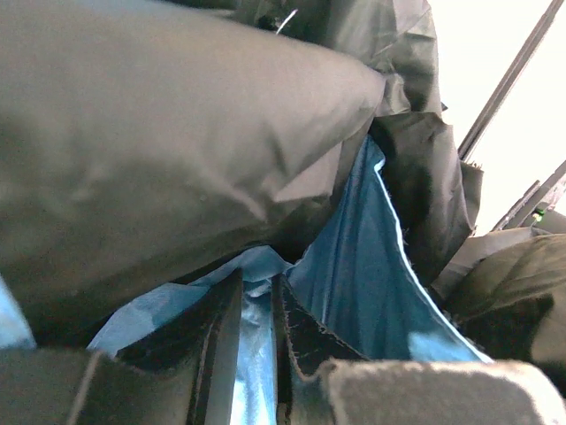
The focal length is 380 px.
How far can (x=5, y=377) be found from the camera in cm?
3.1

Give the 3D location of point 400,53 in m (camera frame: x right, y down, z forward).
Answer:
(0.047, -0.063, 0.153)

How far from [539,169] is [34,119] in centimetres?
43.1

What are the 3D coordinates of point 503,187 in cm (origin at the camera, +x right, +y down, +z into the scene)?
(19.0, -2.2, 33.0)

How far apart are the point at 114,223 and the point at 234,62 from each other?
0.052m

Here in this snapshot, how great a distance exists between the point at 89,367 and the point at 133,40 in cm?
7.5

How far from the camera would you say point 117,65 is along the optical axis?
0.082 metres

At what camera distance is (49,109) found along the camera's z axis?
0.076 metres

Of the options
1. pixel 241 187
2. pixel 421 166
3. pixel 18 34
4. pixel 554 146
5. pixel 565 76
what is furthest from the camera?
pixel 554 146

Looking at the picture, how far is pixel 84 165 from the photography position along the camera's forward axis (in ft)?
0.269

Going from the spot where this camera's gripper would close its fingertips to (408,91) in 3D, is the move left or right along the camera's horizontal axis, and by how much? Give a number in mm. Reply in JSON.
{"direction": "right", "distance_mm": 64}

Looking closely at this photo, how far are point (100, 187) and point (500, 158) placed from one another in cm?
28.8

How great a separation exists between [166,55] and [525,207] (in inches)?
16.50

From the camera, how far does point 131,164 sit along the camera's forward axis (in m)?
0.088

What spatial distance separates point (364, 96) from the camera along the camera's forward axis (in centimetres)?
14.3

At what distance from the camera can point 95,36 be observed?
7.9cm

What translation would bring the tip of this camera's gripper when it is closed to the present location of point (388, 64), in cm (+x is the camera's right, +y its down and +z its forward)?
(5.3, -8.5, 0.6)

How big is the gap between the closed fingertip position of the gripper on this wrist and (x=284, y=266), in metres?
0.013

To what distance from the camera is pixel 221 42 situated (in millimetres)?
98

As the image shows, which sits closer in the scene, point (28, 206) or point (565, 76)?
point (28, 206)

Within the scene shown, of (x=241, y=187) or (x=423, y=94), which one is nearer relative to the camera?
(x=241, y=187)

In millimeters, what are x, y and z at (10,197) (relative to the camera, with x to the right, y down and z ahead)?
(-56, -3, 76)

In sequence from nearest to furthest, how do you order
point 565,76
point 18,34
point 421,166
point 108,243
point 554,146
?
1. point 18,34
2. point 108,243
3. point 421,166
4. point 565,76
5. point 554,146

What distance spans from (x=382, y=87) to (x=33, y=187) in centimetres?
12.6

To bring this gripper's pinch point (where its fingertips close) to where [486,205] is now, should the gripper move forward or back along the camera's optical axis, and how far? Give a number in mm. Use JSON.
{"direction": "forward", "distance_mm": 178}

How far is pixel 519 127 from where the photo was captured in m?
0.277

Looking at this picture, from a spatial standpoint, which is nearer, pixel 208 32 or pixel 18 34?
pixel 18 34
